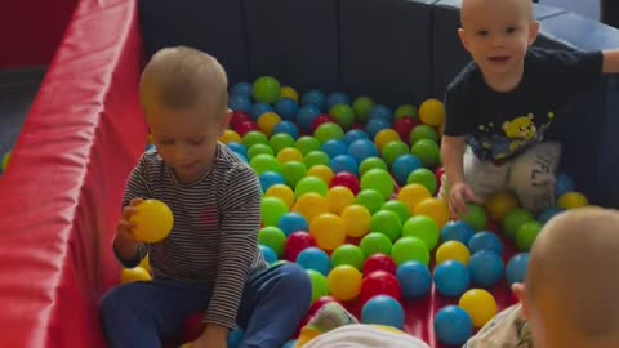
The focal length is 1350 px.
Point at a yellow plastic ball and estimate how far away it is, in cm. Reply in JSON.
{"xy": [151, 221], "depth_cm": 197.4}
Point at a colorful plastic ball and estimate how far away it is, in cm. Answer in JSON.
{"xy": [383, 312], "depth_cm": 211.3}
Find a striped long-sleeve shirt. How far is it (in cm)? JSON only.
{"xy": [205, 228], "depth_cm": 208.4}
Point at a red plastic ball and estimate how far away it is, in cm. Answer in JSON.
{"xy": [379, 286], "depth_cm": 218.7}
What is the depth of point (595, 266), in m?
1.468
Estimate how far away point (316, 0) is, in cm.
278.0
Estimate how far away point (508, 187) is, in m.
2.405
